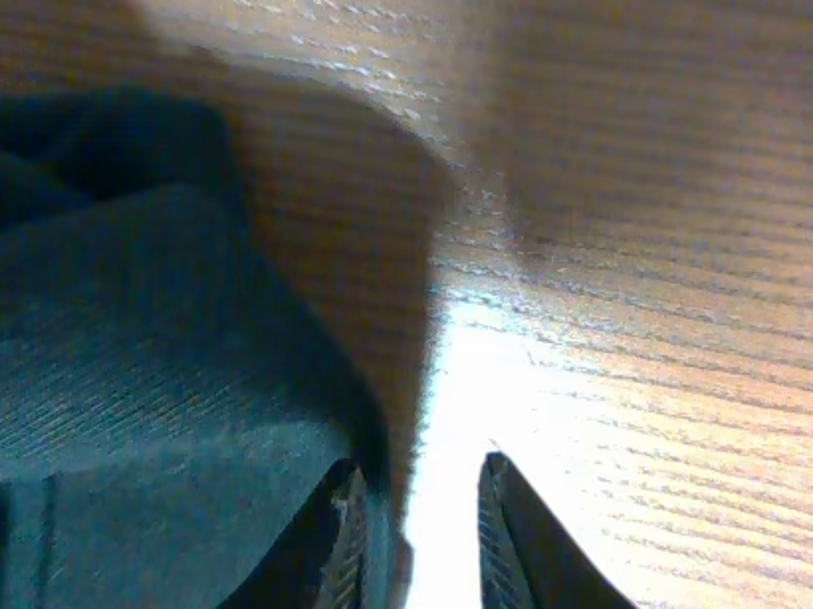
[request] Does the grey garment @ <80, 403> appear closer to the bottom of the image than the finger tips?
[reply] No
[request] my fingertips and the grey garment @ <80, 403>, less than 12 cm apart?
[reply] Yes
